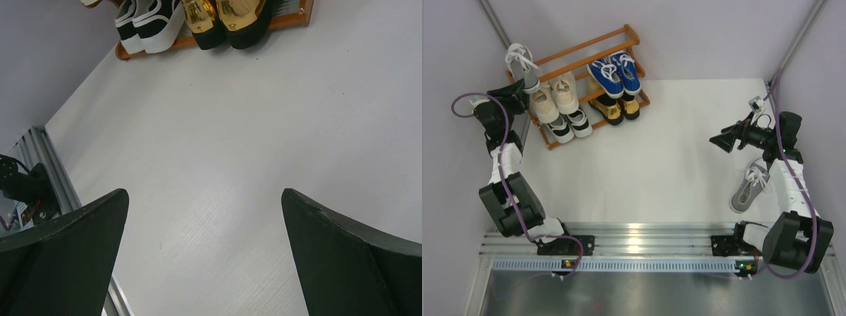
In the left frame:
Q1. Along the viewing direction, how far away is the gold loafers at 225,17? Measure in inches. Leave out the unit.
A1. 17.3

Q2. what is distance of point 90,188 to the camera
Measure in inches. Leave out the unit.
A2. 21.7

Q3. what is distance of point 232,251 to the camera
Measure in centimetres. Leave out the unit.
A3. 35.2

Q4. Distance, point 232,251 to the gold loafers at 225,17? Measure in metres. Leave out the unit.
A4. 0.381

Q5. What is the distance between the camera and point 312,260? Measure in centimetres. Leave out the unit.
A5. 10.6

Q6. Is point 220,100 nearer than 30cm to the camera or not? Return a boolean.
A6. False

